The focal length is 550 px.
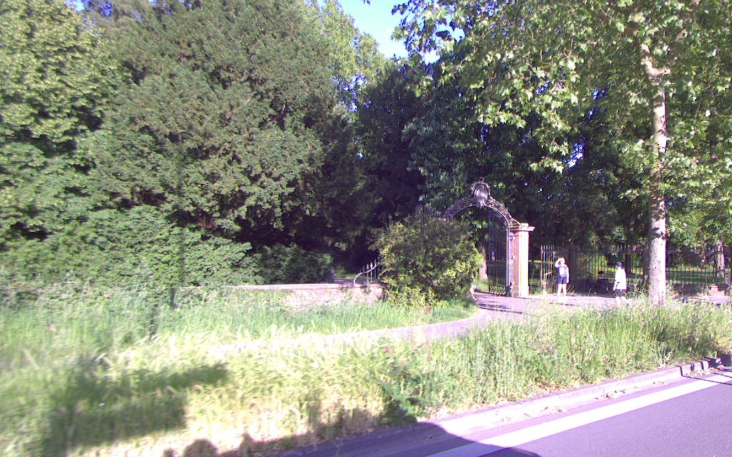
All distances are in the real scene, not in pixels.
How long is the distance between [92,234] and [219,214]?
15.4 feet

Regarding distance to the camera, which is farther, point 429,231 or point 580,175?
point 580,175

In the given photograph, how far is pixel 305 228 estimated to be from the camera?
2765 centimetres

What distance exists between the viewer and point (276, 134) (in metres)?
23.0

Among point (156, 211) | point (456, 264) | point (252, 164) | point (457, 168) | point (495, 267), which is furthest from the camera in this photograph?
point (457, 168)

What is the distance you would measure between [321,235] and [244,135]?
19.9 feet

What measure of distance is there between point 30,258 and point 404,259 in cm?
1315

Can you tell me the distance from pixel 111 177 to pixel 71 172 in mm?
2959

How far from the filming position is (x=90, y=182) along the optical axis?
23097mm

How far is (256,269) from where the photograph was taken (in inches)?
1041

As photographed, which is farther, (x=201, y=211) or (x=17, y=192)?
(x=201, y=211)

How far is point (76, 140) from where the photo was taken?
77.7 ft

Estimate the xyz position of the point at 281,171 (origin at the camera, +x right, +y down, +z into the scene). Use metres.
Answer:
(-3.18, -2.08, 21.47)

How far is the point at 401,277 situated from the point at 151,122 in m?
10.9

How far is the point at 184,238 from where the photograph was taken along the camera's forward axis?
75.1 feet

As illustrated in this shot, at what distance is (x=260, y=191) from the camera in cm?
2090

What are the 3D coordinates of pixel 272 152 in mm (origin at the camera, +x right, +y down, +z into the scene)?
(-3426, -2667, 20896)

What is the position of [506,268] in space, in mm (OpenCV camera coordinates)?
(6423, 1777, 24426)

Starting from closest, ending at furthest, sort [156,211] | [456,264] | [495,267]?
[456,264]
[156,211]
[495,267]

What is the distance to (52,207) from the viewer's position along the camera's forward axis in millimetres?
22743

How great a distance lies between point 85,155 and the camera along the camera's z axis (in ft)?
78.2

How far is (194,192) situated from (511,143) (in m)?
17.0

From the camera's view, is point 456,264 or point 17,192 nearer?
point 456,264
